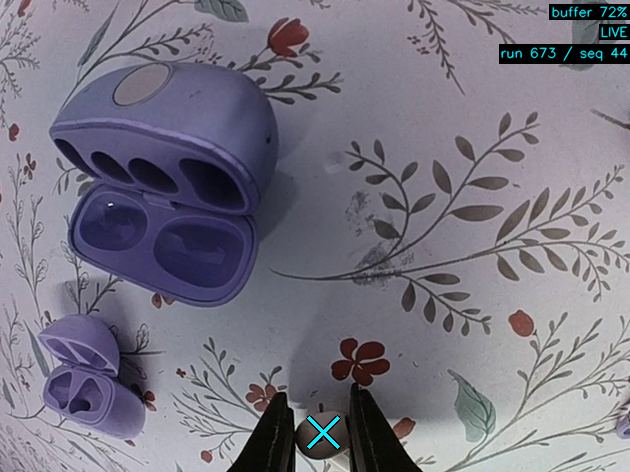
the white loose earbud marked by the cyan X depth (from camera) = 8.6cm.
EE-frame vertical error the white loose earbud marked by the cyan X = Down: 0.2cm.
